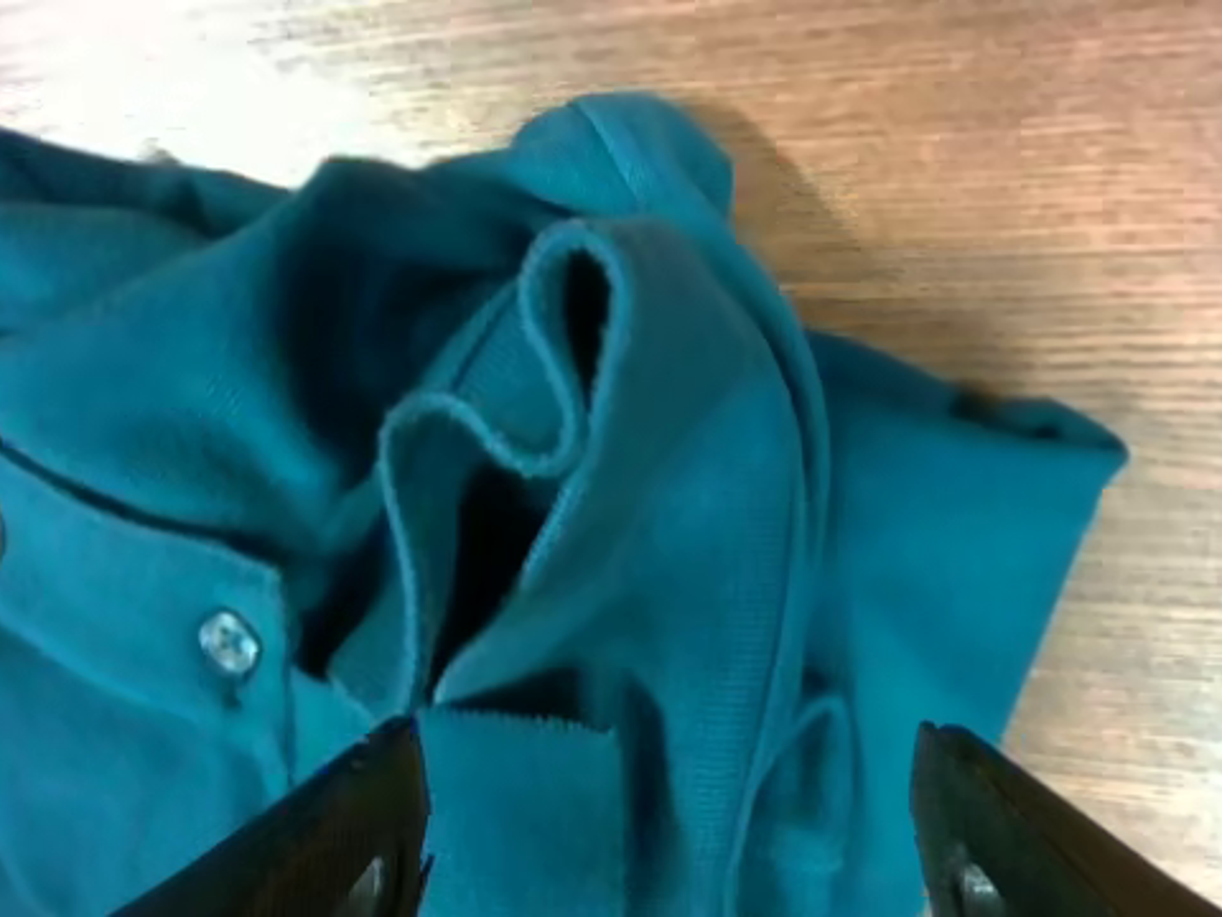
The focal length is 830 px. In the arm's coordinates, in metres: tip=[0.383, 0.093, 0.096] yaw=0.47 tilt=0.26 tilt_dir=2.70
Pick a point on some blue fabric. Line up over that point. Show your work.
Blue fabric: at (426, 411)
Going straight down, the gripper lands at: (729, 614)
Offset right in the picture ≈ -0.047 m
Offset up in the picture ≈ 0.033 m
Picture right, in the arm's axes = (cos(yaw), sin(yaw)) = (cos(0.47), sin(0.47)) = (0.892, 0.453)
Picture up, in the arm's axes = (-sin(yaw), cos(yaw)) = (-0.453, 0.892)
Move = offset right × picture right + offset up × picture up = -0.047 × (0.892, 0.453) + 0.033 × (-0.453, 0.892) = (-0.057, 0.008) m
Target = tip + move = (0.383, 0.093) + (-0.057, 0.008) = (0.326, 0.101) m
Distance to move = √((-0.057)² + 0.008²) = 0.058 m
Lined up to begin with (within 0.02 m)? 0.058 ≥ 0.02, so no
